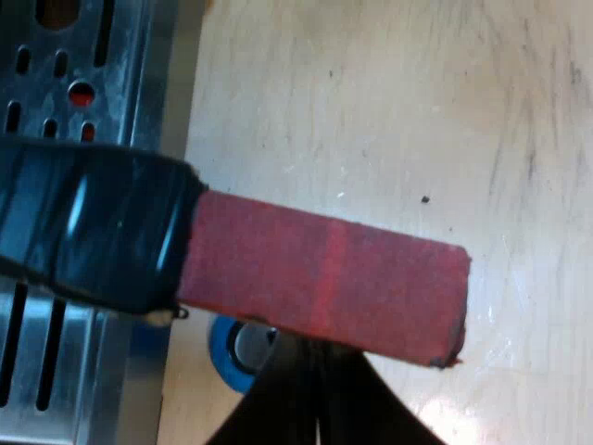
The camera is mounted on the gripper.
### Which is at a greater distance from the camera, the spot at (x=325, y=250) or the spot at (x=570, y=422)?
spot at (x=570, y=422)

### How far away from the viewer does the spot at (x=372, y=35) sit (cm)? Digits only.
31.5

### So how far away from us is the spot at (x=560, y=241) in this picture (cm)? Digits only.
29.7

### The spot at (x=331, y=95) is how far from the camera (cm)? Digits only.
30.8

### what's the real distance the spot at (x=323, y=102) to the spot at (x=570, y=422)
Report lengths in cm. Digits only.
20.6

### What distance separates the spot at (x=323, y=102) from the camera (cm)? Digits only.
30.7

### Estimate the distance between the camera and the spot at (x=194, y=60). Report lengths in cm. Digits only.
27.3

